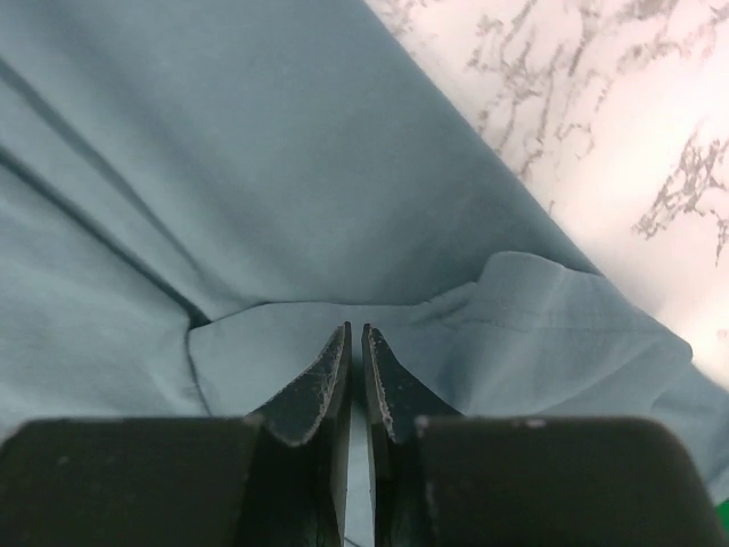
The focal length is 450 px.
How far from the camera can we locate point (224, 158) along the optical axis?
0.154m

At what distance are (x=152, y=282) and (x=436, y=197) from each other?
0.365 ft

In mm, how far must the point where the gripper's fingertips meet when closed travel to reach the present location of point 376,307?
34

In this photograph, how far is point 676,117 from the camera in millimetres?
190

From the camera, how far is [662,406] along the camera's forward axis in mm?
220

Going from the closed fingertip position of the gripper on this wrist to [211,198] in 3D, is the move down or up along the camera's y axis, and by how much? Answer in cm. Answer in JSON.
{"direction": "up", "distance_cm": 4.7}

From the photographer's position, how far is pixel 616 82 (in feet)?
0.588

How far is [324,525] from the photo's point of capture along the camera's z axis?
65mm

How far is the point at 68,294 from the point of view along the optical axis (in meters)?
0.154

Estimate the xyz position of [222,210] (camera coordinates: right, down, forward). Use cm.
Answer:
(-5.0, -2.3, 15.8)

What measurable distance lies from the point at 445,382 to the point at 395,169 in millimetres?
83

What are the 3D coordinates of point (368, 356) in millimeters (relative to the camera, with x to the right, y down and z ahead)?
(2, 21, 117)

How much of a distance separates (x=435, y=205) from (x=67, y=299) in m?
0.137

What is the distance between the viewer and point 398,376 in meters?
0.099

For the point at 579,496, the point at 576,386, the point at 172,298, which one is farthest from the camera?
the point at 576,386

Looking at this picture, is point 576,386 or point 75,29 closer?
point 75,29

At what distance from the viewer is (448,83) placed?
0.166 m

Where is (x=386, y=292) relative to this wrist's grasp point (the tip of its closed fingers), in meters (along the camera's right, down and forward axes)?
(0.012, -0.014, 0.032)

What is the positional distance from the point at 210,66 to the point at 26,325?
11.0 centimetres

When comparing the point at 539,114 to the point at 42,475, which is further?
the point at 539,114

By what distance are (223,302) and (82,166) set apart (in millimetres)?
65

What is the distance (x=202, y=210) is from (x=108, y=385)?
0.247 ft

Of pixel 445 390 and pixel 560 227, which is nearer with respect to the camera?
pixel 445 390

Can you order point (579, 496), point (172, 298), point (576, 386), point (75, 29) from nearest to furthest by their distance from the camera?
point (579, 496)
point (75, 29)
point (172, 298)
point (576, 386)

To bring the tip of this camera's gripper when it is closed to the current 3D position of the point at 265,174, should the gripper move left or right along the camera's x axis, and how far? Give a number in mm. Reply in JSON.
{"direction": "left", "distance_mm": 32}

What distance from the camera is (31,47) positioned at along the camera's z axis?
0.132 meters

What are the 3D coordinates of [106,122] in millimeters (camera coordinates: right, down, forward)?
(-83, -49, 143)
